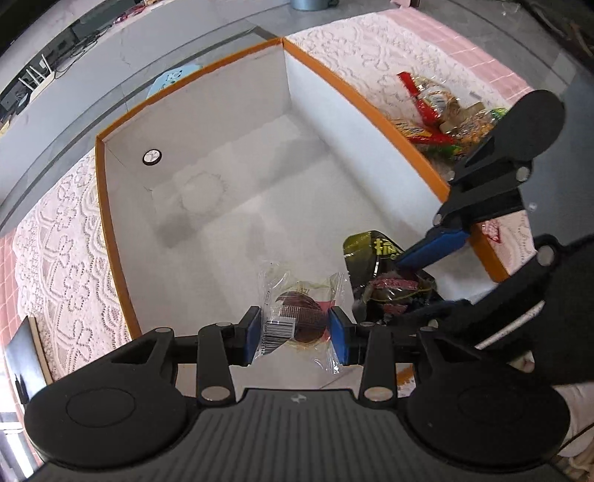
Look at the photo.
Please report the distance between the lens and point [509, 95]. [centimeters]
Roughly 33.1cm

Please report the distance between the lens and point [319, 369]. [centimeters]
Roughly 22.8cm

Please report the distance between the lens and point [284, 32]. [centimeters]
Roughly 110.0cm

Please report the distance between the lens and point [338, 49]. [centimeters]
Roughly 38.5cm

